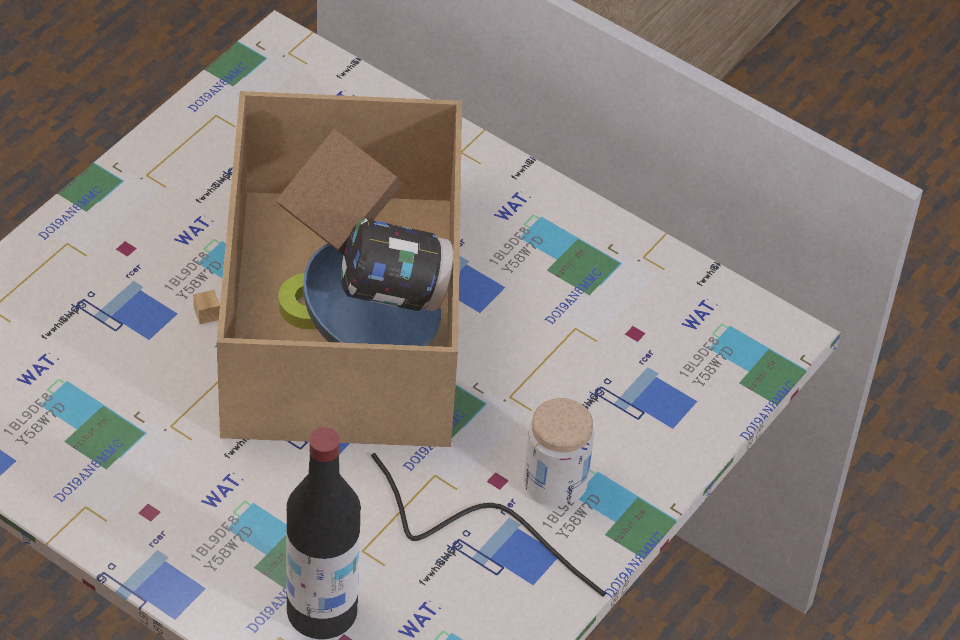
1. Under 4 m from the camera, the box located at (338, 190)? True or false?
true
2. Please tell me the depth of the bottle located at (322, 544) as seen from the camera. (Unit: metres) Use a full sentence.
The distance from the camera to the bottle located at (322, 544) is 2.69 m.
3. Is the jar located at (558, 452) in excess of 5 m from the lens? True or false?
false
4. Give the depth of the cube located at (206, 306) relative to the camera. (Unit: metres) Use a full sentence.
Relative to the camera, the cube located at (206, 306) sits at a depth of 3.08 m.
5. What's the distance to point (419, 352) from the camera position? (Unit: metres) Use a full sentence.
Point (419, 352) has a depth from the camera of 2.87 m.
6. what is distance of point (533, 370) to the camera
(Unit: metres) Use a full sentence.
Point (533, 370) appears at a camera distance of 3.07 m.
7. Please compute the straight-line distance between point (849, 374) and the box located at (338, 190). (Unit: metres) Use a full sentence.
The distance from point (849, 374) to the box located at (338, 190) is 0.74 m.
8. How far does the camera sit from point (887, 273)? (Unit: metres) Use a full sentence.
The camera sees point (887, 273) at a depth of 3.18 m.
